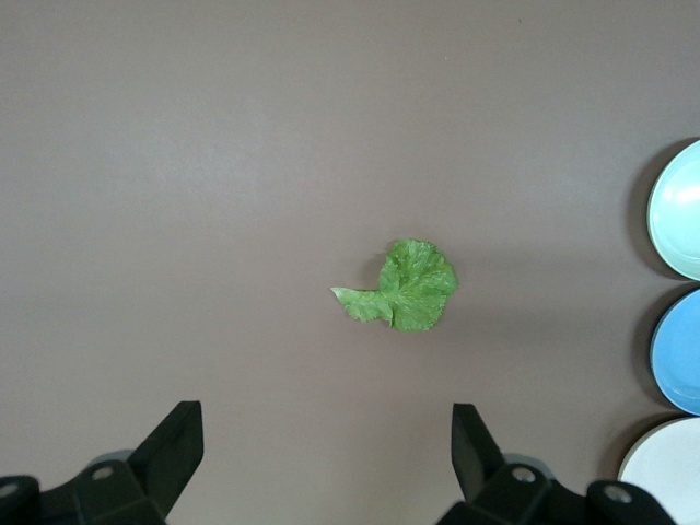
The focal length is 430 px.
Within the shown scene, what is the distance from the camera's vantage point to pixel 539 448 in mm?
639

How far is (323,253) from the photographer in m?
0.594

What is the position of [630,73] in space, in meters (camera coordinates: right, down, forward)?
(0.370, -0.259, 0.562)

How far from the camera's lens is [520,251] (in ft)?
1.953

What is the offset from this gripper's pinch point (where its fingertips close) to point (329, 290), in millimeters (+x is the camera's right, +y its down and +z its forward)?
(-23, -29, 438)

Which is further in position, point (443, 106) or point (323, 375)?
point (323, 375)

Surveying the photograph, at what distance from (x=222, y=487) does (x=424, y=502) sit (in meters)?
0.312

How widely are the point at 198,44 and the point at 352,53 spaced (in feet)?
0.666

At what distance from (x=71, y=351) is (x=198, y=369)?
186 millimetres

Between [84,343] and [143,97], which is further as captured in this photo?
[84,343]

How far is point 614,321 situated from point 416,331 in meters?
0.288

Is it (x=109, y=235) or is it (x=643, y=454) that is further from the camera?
(x=643, y=454)

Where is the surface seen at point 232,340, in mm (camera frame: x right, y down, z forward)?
(-175, 106, 611)

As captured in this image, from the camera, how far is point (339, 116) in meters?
0.567

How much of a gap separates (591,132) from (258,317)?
1.726ft

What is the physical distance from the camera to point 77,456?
0.635m

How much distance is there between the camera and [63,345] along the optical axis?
61.0 cm

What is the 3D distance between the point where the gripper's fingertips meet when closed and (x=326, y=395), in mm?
478

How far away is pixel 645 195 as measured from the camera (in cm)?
58.4

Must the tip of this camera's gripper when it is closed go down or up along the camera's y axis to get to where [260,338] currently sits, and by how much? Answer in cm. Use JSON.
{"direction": "down", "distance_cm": 4.1}

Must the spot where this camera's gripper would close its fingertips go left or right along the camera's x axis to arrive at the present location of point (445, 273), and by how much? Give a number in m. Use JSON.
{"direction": "right", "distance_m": 0.137}

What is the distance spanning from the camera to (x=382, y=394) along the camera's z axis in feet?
2.049

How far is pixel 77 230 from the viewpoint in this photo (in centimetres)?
58.7

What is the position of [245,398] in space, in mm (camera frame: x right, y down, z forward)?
(-159, 194, 624)

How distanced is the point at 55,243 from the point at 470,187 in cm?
58.5
